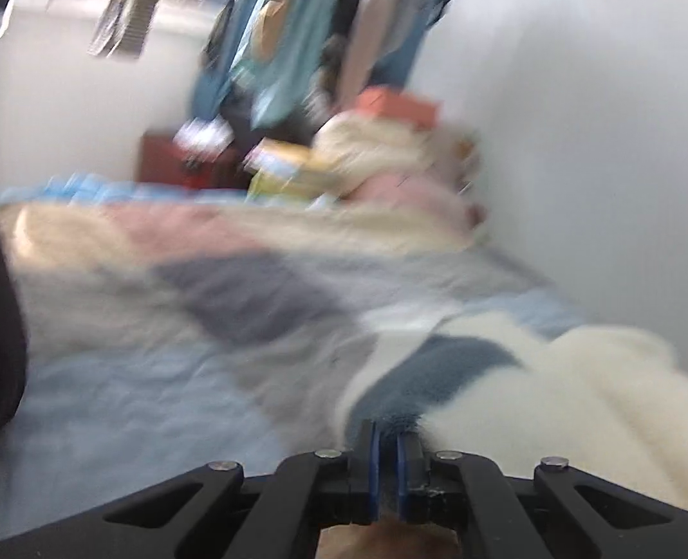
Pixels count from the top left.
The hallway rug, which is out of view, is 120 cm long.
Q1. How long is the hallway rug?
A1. The hallway rug is 120 cm long.

Q2. Let me know the depth of the surface at (495, 57). I need it in cm.
A2. 214.7

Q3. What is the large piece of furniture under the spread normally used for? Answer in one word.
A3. Sleeping

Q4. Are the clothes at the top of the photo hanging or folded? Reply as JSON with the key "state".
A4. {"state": "hanging"}

Q5. does the patchwork bedspread at (146, 366) sit closer to the lens than the surface at (96, 422) does
A5. No.

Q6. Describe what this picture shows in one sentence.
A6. A black gripper is over a bed with a multicoloured cover and a fluffy cream and blue-grey blanket, with a pile of items and some hanging clothes blurred in the background.

